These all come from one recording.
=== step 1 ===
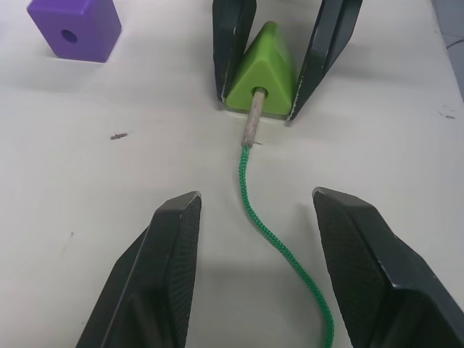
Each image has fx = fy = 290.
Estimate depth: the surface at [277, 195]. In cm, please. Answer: Depth: 11.0 cm.
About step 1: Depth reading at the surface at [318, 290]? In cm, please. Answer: Approximately 9.3 cm.
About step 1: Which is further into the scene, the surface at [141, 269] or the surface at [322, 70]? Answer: My answer is the surface at [322, 70].
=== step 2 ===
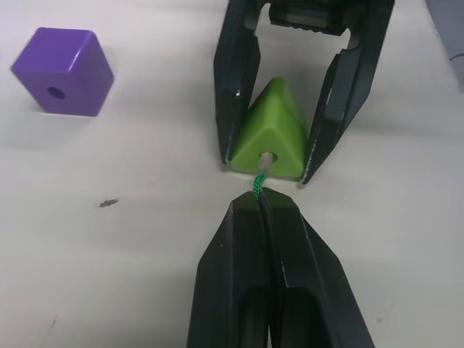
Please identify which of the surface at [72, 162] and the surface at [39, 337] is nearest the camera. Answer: the surface at [39, 337]
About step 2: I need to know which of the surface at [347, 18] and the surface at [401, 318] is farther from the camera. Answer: The farther one is the surface at [347, 18].
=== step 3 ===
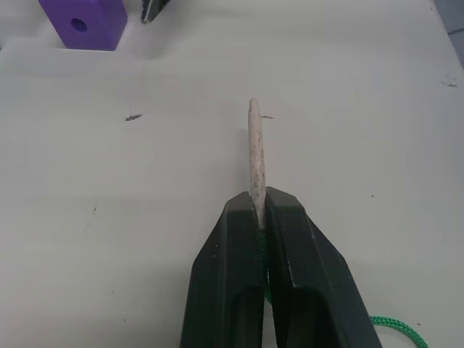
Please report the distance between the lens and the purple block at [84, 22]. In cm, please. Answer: 13.5 cm or so.
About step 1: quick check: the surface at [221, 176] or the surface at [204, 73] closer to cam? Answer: The nearer one is the surface at [221, 176].
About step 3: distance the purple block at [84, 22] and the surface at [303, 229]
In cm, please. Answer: Estimated: 13.9 cm.
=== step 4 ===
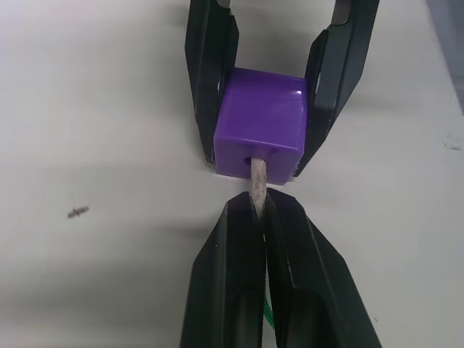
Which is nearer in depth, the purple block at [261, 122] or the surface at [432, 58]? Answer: Going with the purple block at [261, 122].
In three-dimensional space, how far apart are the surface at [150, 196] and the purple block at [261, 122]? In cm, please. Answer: Just about 5.1 cm.
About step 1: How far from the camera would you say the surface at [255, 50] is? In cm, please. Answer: I'd estimate 11.6 cm.
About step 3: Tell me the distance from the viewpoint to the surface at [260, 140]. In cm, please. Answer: About 10.9 cm.
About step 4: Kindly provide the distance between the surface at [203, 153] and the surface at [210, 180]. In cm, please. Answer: Somewhere around 1.2 cm.
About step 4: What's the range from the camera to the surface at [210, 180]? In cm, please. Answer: 11.5 cm or so.
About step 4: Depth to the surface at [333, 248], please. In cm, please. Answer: Looks like 6.7 cm.
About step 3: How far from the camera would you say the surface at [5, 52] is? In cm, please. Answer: That's 15.1 cm.
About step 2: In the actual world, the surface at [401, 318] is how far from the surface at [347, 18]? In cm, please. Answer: Looks like 11.5 cm.
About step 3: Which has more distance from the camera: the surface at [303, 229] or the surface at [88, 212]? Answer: That would be the surface at [88, 212].
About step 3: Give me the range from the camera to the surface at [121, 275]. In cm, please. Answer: The surface at [121, 275] sits about 9.2 cm away.
